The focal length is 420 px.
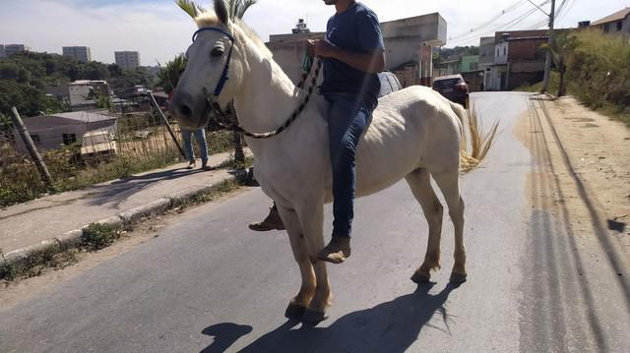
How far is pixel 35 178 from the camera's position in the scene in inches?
260

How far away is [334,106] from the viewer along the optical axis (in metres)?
2.74

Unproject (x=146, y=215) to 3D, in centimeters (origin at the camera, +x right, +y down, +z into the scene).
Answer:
(-219, 51, 547)

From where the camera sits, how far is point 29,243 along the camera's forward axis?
425 centimetres

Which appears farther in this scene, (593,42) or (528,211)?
(593,42)

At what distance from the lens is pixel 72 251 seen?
4.41 metres

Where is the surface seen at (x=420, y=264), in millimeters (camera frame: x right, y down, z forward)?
(946, 792, 3762)

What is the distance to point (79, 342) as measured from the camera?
279 centimetres

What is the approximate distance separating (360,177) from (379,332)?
41.2 inches

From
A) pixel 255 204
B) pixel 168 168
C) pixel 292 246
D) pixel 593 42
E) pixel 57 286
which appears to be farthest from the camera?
pixel 593 42

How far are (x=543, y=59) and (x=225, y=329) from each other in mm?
55314

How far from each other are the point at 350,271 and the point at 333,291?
38cm

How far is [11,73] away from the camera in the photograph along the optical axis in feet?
85.9

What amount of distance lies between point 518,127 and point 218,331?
12645 mm

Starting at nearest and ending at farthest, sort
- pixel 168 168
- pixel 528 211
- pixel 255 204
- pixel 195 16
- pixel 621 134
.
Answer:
1. pixel 195 16
2. pixel 528 211
3. pixel 255 204
4. pixel 168 168
5. pixel 621 134

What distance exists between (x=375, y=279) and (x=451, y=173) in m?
1.08

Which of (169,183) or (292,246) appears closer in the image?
(292,246)

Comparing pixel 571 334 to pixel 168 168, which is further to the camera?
pixel 168 168

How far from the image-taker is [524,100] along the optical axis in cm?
2522

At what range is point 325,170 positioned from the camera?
2.68 m

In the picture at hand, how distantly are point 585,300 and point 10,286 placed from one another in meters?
4.69

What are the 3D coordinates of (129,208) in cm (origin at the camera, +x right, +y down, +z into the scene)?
(-239, 42, 542)

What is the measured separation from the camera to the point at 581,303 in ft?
9.87
